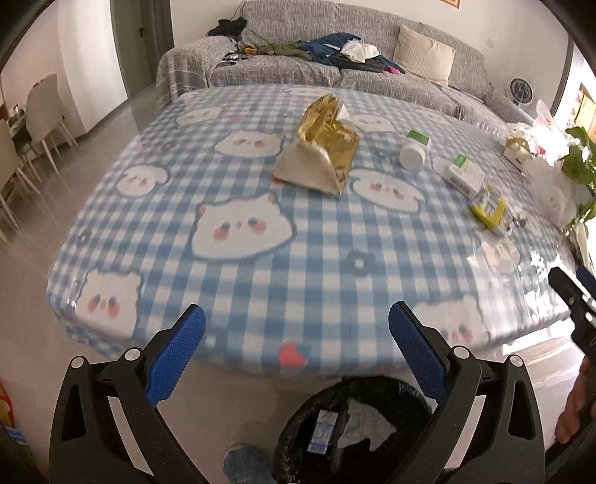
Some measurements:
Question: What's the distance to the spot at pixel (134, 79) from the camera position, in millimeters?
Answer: Somewhere near 1885 millimeters.

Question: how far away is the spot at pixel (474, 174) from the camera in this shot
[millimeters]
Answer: 279 millimeters.

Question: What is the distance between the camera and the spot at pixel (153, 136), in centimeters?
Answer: I'd estimate 34.0 centimeters.

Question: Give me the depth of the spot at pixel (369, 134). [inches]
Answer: It's roughly 13.7 inches from the lens.

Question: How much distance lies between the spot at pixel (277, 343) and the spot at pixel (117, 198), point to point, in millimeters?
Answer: roughly 288 millimeters

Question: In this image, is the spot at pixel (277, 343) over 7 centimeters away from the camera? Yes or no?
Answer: yes

